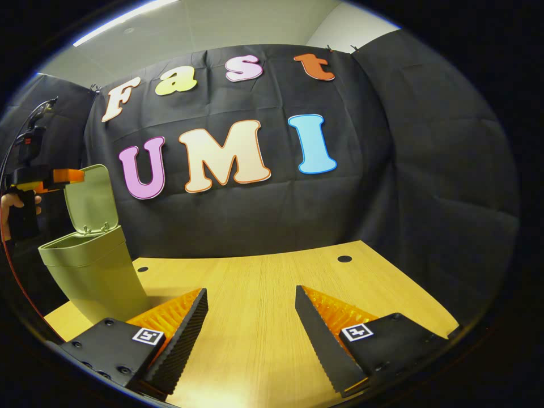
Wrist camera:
Based on this photo, what's the distance between the spot at <181, 194> and the spot at <136, 146>?
a: 97 centimeters
b: 39 centimeters
c: 62 centimeters
b
Based on this photo, what's the distance between the spot at <287, 83> and the spot at <350, 85>?
a: 118 centimeters
b: 65 centimeters
c: 36 centimeters
d: 215 centimeters
c
Based on this photo, what's the distance between the spot at <332, 276> and the spot at <229, 113>?
a: 39 centimeters
b: 177 centimeters
c: 376 centimeters
d: 83 centimeters
d
Work out whether the spot at <332, 276> or the spot at <287, 83> is the more distant one.
a: the spot at <332, 276>
b: the spot at <287, 83>
b
closest to cam between the spot at <181, 194> and the spot at <111, 188>?
a: the spot at <181, 194>
b: the spot at <111, 188>
b
What's the range from the camera to the spot at <350, 85>?
a: 114 centimeters
b: 183 centimeters
c: 71 centimeters
c
Camera distance of the spot at <136, 146>?
a: 66 centimeters
b: 37 centimeters
a
How far does the camera sit from the spot at <229, 113>?
a: 251 centimeters
b: 132 centimeters
c: 69 centimeters
d: 37 centimeters
c
